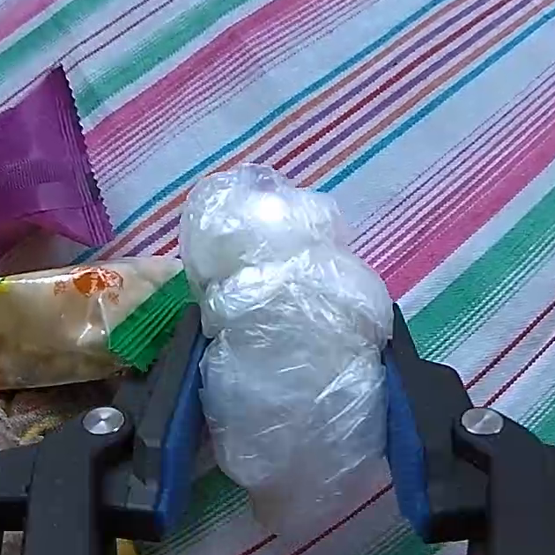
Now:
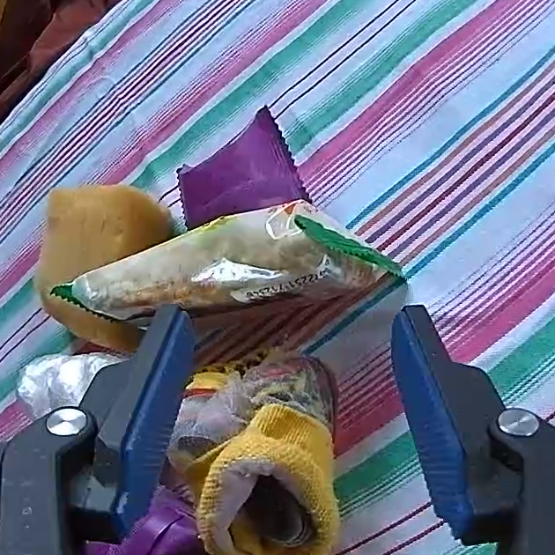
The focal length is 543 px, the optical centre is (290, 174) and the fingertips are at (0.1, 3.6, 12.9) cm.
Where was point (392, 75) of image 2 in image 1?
[203, 36]
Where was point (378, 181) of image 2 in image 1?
[177, 159]
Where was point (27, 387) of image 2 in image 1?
out of view
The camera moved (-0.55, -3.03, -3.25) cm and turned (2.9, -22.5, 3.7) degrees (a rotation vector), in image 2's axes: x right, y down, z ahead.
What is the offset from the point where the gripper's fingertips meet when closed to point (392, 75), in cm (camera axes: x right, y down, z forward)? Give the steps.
Same point in image 1: (203, 36)
Lens distortion: too large to triangulate
Depth ≈ 22.7 cm
Right of the camera ≈ 4.4 cm
Down from the camera ≈ -4.3 cm
From the fingertips = (right, down, depth) - fingertips = (4.4, -4.3, 22.7) - (0.1, 3.6, 12.9) = (4.3, -7.9, 9.8) cm
Between the fingers? no
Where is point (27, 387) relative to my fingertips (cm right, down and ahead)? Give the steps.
Same point in image 1: out of view, so can't triangulate
Depth ≈ 19.8 cm
Right of the camera ≈ -11.1 cm
Down from the camera ≈ 9.0 cm
From the fingertips = (right, down, depth) - fingertips = (-11.1, 9.0, 19.8) - (0.1, 3.6, 12.9) = (-11.2, 5.4, 6.9) cm
Between the fingers? no
